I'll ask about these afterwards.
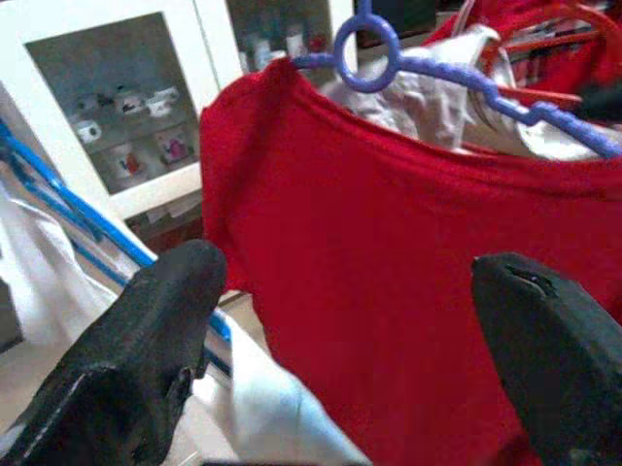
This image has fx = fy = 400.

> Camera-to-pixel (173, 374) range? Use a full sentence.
From the viewpoint of this photo, pixel (173, 374) is 7.3 cm away.
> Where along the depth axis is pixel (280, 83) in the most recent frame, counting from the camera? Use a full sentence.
Measured from the camera, pixel (280, 83) in the most recent frame is 26.4 cm away.
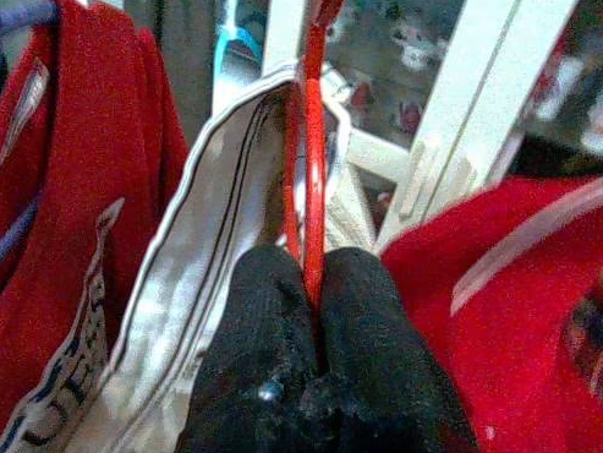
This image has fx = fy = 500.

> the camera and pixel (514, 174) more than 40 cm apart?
yes
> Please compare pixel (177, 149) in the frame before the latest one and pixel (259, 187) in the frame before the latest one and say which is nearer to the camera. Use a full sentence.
Of pixel (177, 149) in the frame before the latest one and pixel (259, 187) in the frame before the latest one, the shallower in depth is pixel (259, 187) in the frame before the latest one.
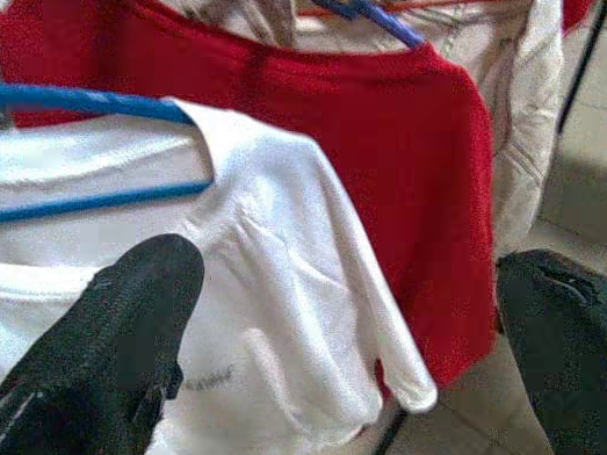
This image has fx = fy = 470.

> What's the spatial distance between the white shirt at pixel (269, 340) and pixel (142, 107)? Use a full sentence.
The actual distance between the white shirt at pixel (269, 340) and pixel (142, 107) is close to 19.2 cm.
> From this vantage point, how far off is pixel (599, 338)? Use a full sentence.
Along the camera's viewing axis, pixel (599, 338) is 6.9 cm out.
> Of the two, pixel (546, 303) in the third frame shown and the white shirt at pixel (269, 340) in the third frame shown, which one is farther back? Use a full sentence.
Between pixel (546, 303) in the third frame shown and the white shirt at pixel (269, 340) in the third frame shown, the one lying at greater depth is the white shirt at pixel (269, 340) in the third frame shown.
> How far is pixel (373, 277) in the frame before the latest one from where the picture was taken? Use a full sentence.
From the lens, pixel (373, 277) in the frame before the latest one is about 8.0 cm away.
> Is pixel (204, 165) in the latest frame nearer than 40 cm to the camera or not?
yes
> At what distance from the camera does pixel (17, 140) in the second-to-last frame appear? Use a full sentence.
The depth of pixel (17, 140) in the second-to-last frame is 19.7 cm.
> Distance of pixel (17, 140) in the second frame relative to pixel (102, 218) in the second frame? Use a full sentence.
A straight line from pixel (102, 218) in the second frame to pixel (17, 140) in the second frame would be 6.0 cm long.
